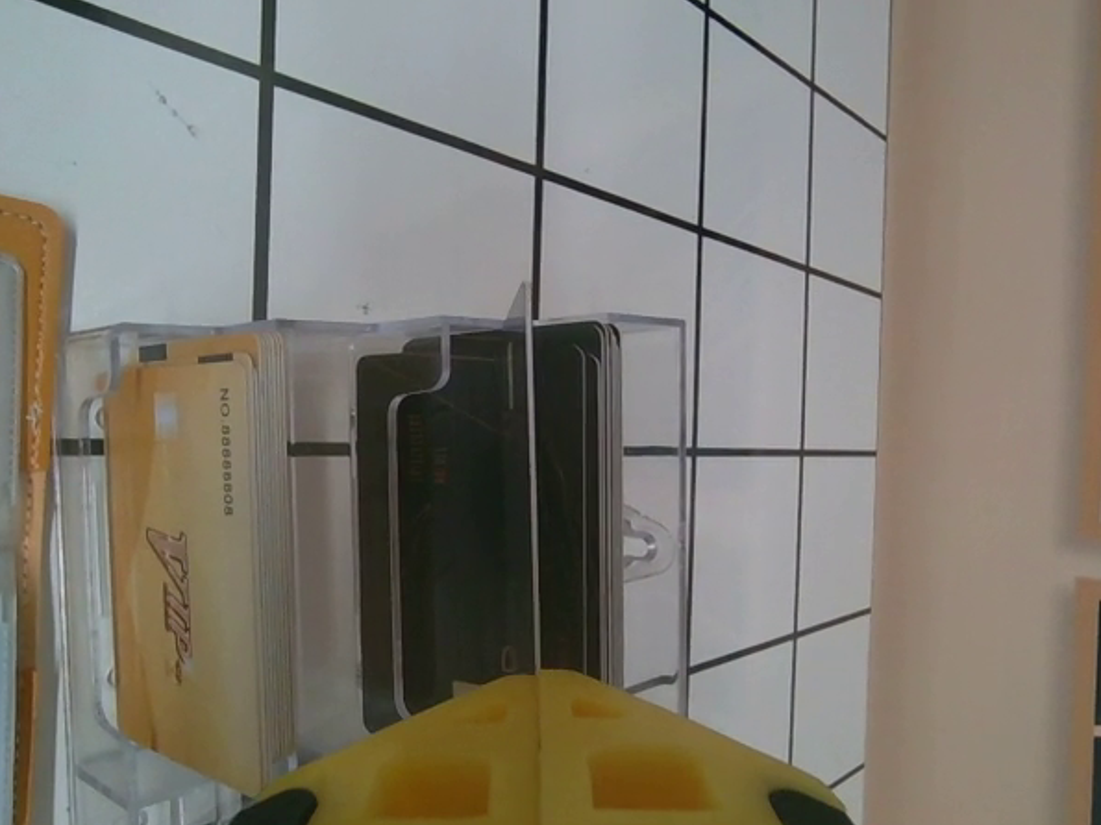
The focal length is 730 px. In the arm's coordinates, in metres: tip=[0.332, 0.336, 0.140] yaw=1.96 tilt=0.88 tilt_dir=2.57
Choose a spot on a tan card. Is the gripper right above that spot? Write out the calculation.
Tan card: at (180, 452)
Going straight down, the gripper lands at: (288, 625)
Gap right in the picture ≈ -0.012 m
Gap up in the picture ≈ 0.034 m
Picture right, in the arm's axes = (cos(yaw), sin(yaw)) = (cos(1.96), sin(1.96)) = (-0.379, 0.925)
Picture up, in the arm's axes = (-sin(yaw), cos(yaw)) = (-0.925, -0.379)
Move = gap right × picture right + gap up × picture up = -0.012 × (-0.379, 0.925) + 0.034 × (-0.925, -0.379) = (-0.027, -0.024) m
New position = tip + move = (0.332, 0.336) + (-0.027, -0.024) = (0.305, 0.312) m
Length of the move = √((-0.027)² + (-0.024)²) = 0.036 m
Lined up (within 0.02 m)? 0.036 ≥ 0.02, so no
